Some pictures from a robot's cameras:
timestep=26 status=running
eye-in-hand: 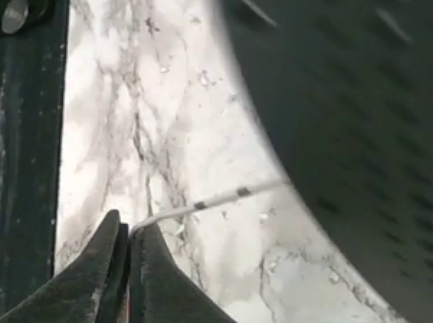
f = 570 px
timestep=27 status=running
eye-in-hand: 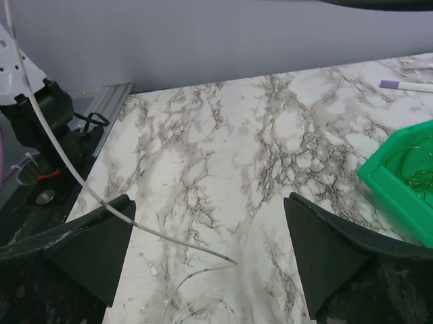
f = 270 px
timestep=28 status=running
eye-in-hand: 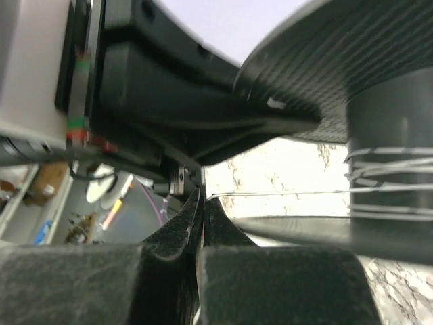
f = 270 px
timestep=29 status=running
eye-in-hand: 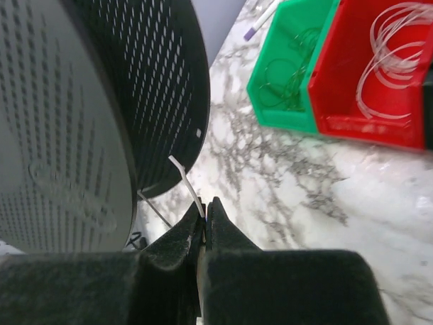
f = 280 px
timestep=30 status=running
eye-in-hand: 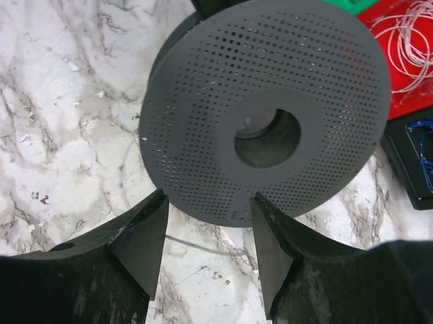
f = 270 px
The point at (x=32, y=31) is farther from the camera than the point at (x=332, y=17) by thirteen centimetres.
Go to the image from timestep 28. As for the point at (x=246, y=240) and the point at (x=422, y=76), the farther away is the point at (x=422, y=76).
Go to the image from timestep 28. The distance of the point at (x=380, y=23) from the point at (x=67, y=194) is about two hundred sixty-four centimetres.
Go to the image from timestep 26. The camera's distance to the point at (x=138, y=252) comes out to eleven centimetres.
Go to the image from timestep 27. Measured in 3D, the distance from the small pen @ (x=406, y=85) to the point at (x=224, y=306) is fifty centimetres.
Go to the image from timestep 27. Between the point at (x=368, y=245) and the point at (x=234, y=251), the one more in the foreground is the point at (x=368, y=245).
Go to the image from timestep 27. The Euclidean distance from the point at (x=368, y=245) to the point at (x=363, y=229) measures two centimetres.
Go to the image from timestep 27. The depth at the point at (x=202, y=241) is thirty-three centimetres.
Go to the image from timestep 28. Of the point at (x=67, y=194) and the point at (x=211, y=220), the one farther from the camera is the point at (x=67, y=194).
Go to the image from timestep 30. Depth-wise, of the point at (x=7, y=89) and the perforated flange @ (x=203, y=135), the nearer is the perforated flange @ (x=203, y=135).
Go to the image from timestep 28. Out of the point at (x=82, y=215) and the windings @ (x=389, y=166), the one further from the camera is the point at (x=82, y=215).
